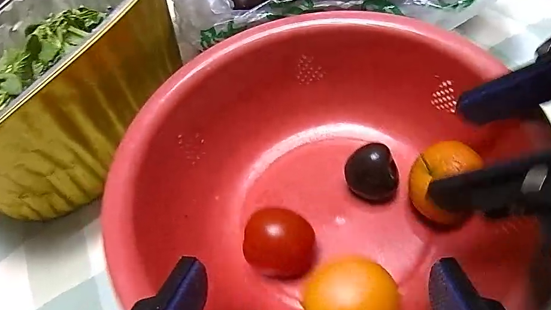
Q: Seen from the wrist camera, is moving the dark cherry toward the red colander bowl at column 268, row 35 a move to the right or to the left?
A: left
Q: Does the dark cherry measure less than 5 cm in width? Reply YES or NO.
A: YES.
Q: Looking at the picture, would you say the paler orange at column 351, row 301 is left or right of the red colander bowl at column 268, row 35?
A: right
Q: Would the tomato at column 278, row 241 be too wide for fingers opened to 6 cm? Reply YES or NO.
A: NO.
Q: Compared to the tomato at column 278, row 241, which way vertically is the red colander bowl at column 268, row 35 in the image, down or up?
A: up
